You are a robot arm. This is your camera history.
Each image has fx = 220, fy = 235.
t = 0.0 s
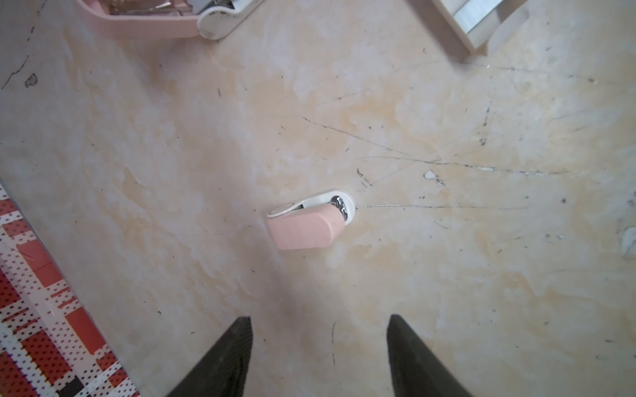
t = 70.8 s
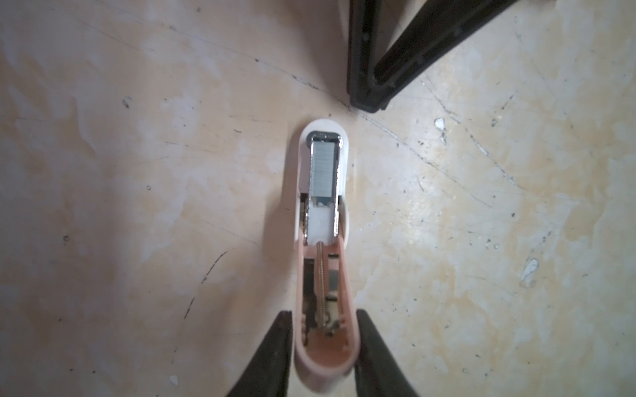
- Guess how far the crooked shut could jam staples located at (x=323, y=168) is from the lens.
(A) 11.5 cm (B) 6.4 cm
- (A) 11.5 cm
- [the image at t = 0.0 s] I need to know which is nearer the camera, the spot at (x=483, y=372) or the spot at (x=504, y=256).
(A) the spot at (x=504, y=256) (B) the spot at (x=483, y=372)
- (A) the spot at (x=504, y=256)
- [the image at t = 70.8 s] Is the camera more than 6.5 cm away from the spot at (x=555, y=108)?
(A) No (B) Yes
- (B) Yes
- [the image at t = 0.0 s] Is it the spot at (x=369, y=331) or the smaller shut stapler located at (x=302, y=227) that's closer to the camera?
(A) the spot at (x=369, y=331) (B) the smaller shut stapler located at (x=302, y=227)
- (B) the smaller shut stapler located at (x=302, y=227)
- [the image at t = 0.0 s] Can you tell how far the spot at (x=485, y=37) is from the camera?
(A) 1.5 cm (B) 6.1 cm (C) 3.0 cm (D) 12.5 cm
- (D) 12.5 cm
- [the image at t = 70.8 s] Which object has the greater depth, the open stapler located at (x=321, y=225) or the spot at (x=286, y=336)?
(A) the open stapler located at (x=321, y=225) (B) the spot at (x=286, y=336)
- (A) the open stapler located at (x=321, y=225)
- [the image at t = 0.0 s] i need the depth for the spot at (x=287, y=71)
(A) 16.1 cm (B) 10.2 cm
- (A) 16.1 cm
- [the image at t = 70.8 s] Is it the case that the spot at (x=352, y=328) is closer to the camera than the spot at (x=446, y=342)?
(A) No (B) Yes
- (B) Yes
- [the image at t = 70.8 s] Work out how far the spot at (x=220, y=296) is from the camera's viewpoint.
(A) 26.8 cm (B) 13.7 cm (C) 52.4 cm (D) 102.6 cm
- (B) 13.7 cm
